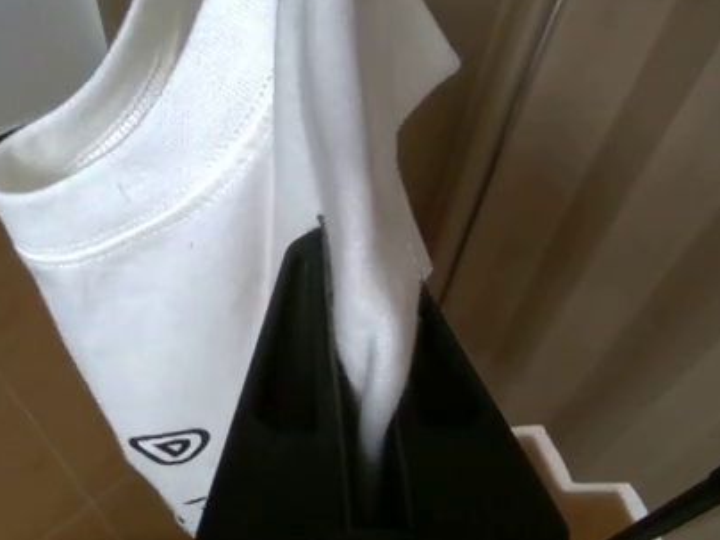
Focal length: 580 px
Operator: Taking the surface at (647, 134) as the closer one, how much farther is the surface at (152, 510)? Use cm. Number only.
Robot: 30.1
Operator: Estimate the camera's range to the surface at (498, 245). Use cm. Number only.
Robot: 106.2
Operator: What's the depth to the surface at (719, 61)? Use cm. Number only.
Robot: 66.9
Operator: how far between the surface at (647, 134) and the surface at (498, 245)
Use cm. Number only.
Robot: 34.0
